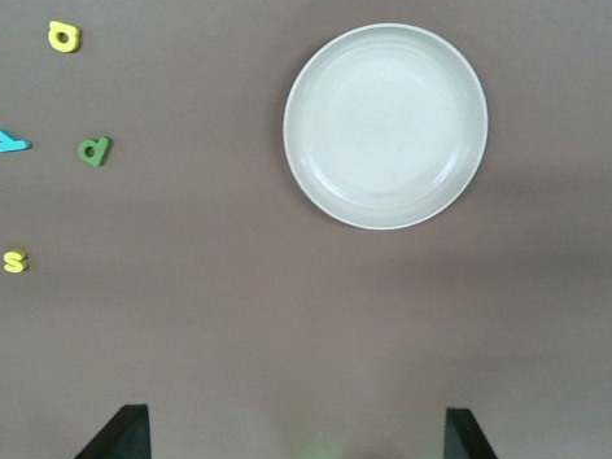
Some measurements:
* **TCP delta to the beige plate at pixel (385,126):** 6.5 centimeters right / 13.0 centimeters up / 35.8 centimeters forward
